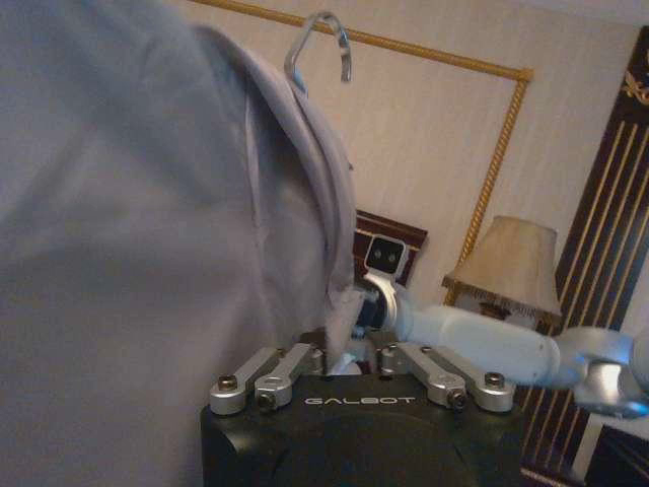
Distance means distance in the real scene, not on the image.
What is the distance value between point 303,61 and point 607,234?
153.7cm

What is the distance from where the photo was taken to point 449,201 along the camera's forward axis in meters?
1.77

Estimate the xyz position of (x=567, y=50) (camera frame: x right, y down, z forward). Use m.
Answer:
(1.038, -0.858, 1.705)

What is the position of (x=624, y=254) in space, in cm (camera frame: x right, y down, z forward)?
(122.6, 1.8, 163.1)

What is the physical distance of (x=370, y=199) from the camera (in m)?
1.83

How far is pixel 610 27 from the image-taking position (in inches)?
66.02

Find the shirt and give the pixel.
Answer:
(153, 233)

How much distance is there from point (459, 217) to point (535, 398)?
0.83 m

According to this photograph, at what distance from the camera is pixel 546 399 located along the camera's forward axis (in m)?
1.67

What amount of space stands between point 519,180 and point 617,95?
1.702 feet

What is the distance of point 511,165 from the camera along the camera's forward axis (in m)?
1.73

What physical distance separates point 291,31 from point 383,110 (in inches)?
23.40

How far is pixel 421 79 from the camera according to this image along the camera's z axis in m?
1.81

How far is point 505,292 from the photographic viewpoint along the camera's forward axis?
135.5cm

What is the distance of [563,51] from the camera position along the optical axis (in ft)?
5.60
